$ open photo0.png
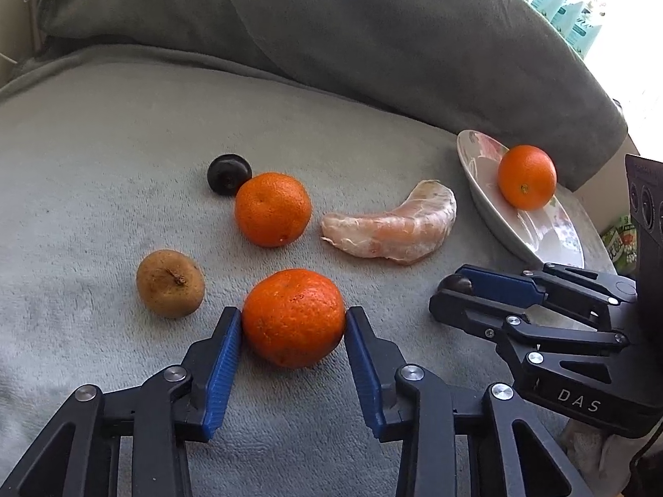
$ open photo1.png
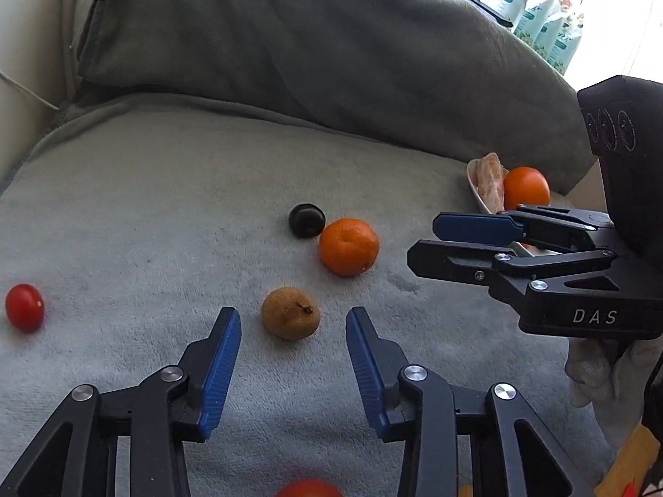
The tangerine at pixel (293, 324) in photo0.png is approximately 4 centimetres in width.
